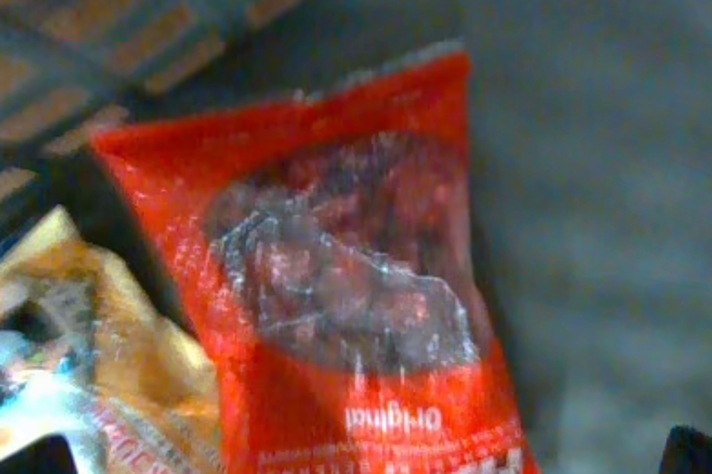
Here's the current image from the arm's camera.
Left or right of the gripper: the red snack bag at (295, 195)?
Left
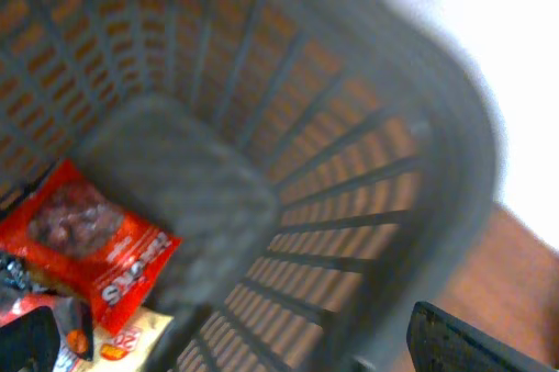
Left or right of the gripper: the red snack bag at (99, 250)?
Left
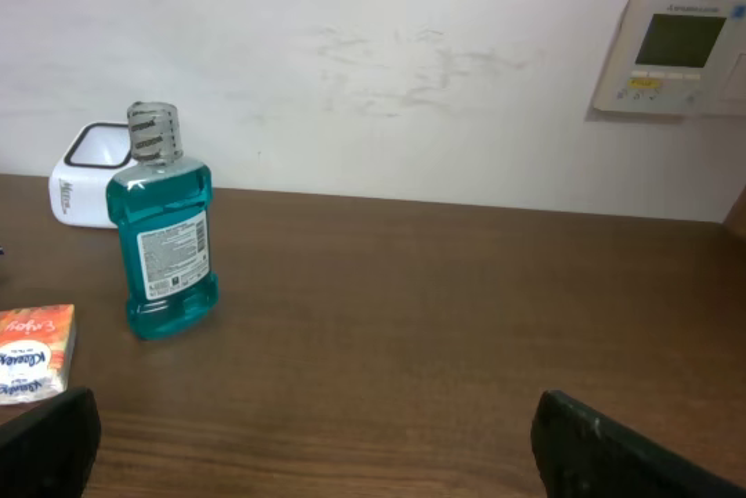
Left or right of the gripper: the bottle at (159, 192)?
Left
